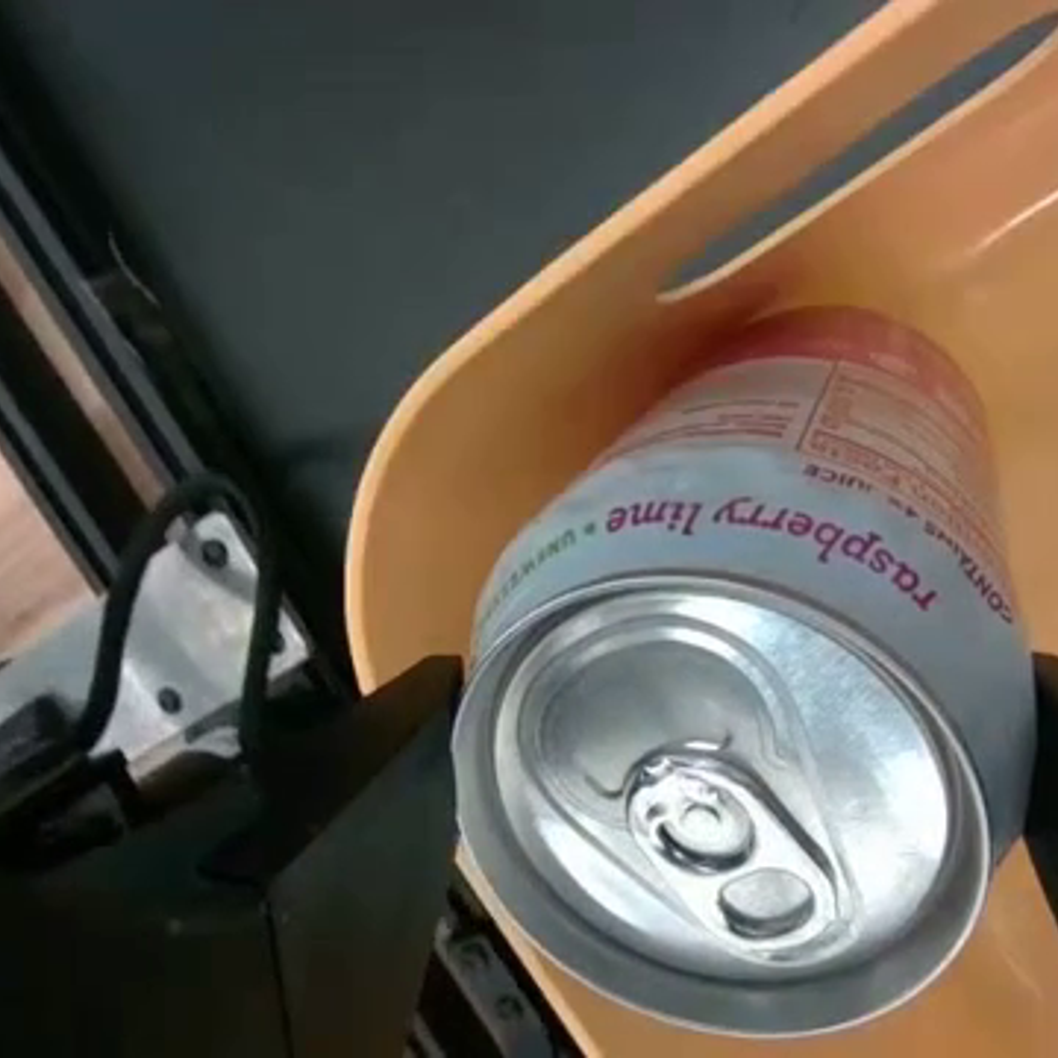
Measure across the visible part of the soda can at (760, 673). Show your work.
True size ≈ 5.5 cm
Edge pixels: (474, 673), (1030, 673)
Size in pixels = 1030 − 474 = 556 px
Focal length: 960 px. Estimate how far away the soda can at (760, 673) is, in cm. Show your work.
Depth = focal length × true size ÷ size in pixels = 960 × 5.5 ÷ 556 = 9.5 cm
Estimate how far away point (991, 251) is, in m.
0.201
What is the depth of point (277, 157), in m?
0.260
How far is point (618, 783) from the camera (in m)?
0.098
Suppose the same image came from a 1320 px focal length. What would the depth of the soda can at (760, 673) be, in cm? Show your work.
Depth = focal length × true size ÷ size in pixels = 1320 × 5.5 ÷ 556 = 13.1 cm
